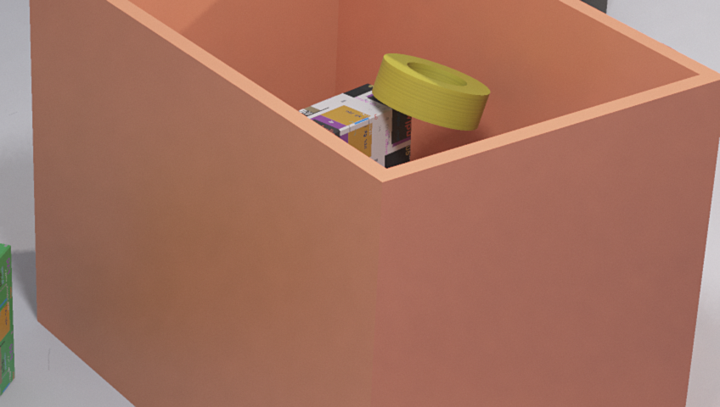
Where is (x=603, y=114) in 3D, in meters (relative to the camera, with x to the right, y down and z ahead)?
(0.109, -0.040, 1.068)

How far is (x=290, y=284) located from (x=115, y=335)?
18.6cm

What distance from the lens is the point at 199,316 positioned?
116.2 centimetres

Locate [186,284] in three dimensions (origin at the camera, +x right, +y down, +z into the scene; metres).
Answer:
(-0.085, 0.039, 1.165)

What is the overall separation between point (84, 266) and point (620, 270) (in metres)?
0.296

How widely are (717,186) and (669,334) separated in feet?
1.136

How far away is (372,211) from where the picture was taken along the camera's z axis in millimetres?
1014

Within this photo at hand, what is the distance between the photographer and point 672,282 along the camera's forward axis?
1.148 m

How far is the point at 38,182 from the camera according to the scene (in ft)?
4.166

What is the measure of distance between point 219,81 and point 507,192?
144 millimetres

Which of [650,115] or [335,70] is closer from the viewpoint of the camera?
[650,115]

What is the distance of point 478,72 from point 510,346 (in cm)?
20.6

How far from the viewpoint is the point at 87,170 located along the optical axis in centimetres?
122.0

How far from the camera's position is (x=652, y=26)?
170.8 cm

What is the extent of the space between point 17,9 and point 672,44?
18.18 inches

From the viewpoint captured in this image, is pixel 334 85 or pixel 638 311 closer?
pixel 638 311

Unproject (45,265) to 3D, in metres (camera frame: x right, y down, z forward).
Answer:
(-0.169, 0.034, 1.289)

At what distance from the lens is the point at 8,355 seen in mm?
1246

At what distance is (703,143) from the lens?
1.119m

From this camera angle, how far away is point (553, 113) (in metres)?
1.208

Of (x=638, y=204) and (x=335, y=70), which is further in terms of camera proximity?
(x=335, y=70)
